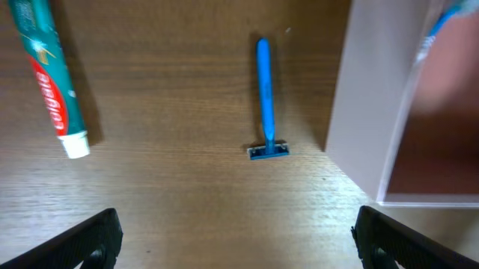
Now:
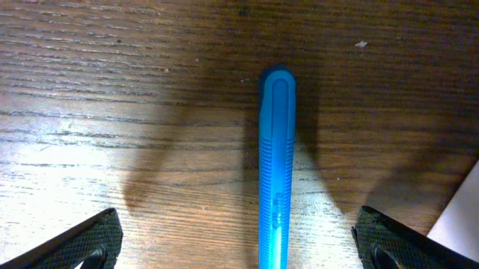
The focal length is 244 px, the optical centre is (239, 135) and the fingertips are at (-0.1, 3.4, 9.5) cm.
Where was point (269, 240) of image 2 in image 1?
[266, 107]
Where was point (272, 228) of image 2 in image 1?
[266, 100]
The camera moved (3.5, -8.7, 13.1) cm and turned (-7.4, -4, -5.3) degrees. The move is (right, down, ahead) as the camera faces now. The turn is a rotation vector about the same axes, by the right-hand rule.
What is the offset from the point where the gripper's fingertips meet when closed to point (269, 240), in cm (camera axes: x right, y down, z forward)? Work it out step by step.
Same point in image 1: (266, 107)
Lens distortion: small
Without the rotation = (266, 107) rotated by (7.4, 4, 5.3) degrees = (288, 77)
Disparity in y = 77 - 240 = -163 px
Pixels from centre = 77 - 135 = -58 px
Depth = (focal length × move down - pixels from centre × move ahead) / disparity = (244 × (-8.7) - (-58) × 13.1) / (-163) = (-2122.8 - (-759.8)) / (-163) = -1363 / (-163) = 8.4 cm
Right of the camera = (x - centre x) × depth / focal length = (269 - 239) × 8.4 / 244 = 1.0 cm
Down from the camera = (y - centre y) × depth / focal length = (240 - 135) × 8.4 / 244 = 3.6 cm
From the fingertips = (right, down, depth) - fingertips = (1.0, 3.6, 8.4) - (-0.1, 3.4, 9.5) = (1.1, 0.2, -1.1) cm
Between the fingers? yes
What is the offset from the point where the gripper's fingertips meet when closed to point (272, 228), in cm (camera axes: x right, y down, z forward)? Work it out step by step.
Same point in image 1: (266, 100)
Lens distortion: small
Without the rotation = (266, 100) rotated by (7.4, 4, 5.3) degrees = (289, 70)
Disparity in y = 70 - 228 = -158 px
Pixels from centre = 70 - 135 = -65 px
Depth = (focal length × move down - pixels from centre × move ahead) / disparity = (244 × (-8.7) - (-65) × 13.1) / (-158) = (-2122.8 - (-851.5)) / (-158) = -1271.3 / (-158) = 8.0 cm
Right of the camera = (x - centre x) × depth / focal length = (272 - 239) × 8.0 / 244 = 1.1 cm
Down from the camera = (y - centre y) × depth / focal length = (228 - 135) × 8.0 / 244 = 3.0 cm
From the fingertips = (right, down, depth) - fingertips = (1.1, 3.0, 8.0) - (-0.1, 3.4, 9.5) = (1.2, -0.4, -1.5) cm
Between the fingers? yes
